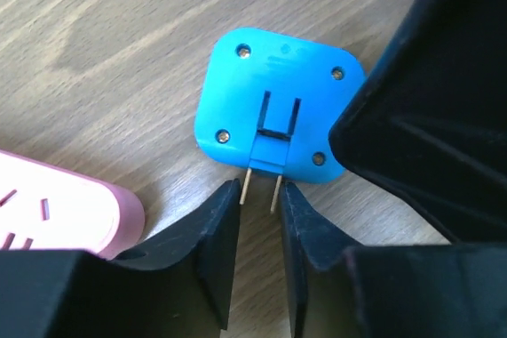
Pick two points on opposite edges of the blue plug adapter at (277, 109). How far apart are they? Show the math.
True span: about 5.6 cm
Edges: (262, 172), (295, 38)
Apparent span = sqrt((295 - 262)^2 + (172 - 38)^2) = 138 px
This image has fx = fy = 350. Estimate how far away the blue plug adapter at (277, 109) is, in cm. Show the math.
Depth = focal length * true span / apparent span = 350 * 5.6 / 138 = 14.2 cm
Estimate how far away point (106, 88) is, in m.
0.154
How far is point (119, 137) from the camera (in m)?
0.153
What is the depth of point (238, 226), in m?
0.153
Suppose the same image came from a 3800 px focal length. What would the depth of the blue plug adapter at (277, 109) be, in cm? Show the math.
Depth = focal length * true span / apparent span = 3800 * 5.6 / 138 = 154.2 cm
